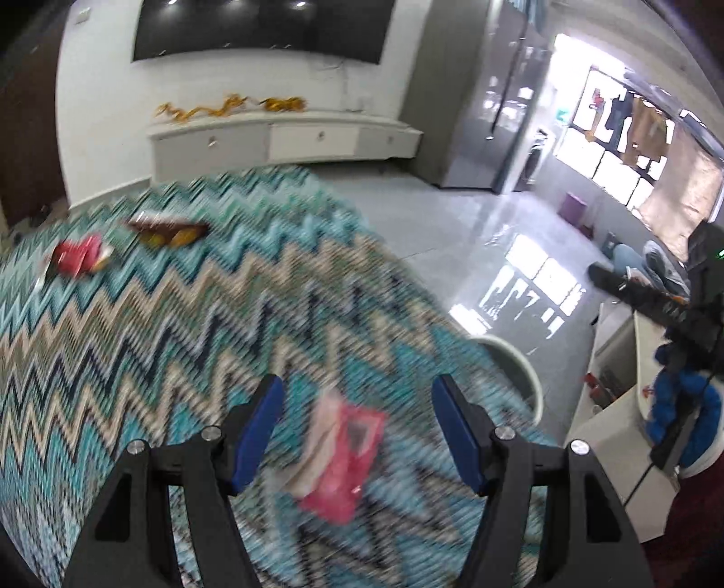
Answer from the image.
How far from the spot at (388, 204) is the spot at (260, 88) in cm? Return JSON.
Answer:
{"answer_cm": 108}
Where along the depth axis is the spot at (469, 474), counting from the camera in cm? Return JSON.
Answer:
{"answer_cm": 7}
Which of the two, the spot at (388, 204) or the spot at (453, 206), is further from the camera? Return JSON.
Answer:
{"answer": "spot at (453, 206)"}
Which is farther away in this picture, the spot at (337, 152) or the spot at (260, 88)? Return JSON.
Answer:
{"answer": "spot at (337, 152)"}
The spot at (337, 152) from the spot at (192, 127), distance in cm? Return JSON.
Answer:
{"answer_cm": 92}
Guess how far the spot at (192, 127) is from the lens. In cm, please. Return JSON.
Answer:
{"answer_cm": 93}
